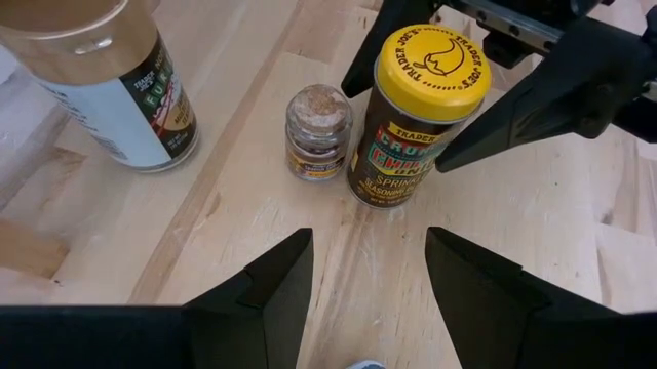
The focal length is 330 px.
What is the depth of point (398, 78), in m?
0.136
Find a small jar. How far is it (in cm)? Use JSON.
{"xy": [318, 124], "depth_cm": 18.6}
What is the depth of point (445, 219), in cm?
23.0
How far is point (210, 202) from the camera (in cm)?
21.8
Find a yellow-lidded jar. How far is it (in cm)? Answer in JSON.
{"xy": [432, 73], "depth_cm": 13.7}
